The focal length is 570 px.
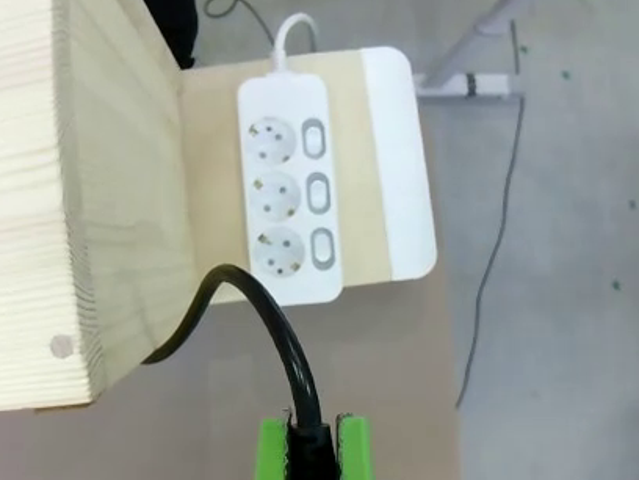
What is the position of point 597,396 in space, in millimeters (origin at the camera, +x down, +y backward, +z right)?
(439, -1483, 823)

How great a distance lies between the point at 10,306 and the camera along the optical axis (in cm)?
16.4

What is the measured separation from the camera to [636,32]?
5.038 ft

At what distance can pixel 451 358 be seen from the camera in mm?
522

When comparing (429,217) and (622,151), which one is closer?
(429,217)

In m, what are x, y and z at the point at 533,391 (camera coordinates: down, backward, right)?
(0.411, -1.469, 0.602)

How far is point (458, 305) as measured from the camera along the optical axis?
4.809ft

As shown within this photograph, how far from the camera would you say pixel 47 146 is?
0.548ft

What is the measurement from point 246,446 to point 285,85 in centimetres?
32.6

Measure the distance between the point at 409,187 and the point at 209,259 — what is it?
0.575 feet

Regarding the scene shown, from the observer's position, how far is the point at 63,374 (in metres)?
0.17

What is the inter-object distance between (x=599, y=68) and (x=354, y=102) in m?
1.39

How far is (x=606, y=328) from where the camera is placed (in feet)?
4.89

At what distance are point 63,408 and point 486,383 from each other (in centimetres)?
144.1

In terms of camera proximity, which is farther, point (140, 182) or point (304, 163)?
point (304, 163)

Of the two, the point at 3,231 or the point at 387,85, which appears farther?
the point at 387,85

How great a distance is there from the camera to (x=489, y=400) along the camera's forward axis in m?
1.46

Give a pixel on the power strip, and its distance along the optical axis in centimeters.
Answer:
[296, 192], 42.1 centimeters
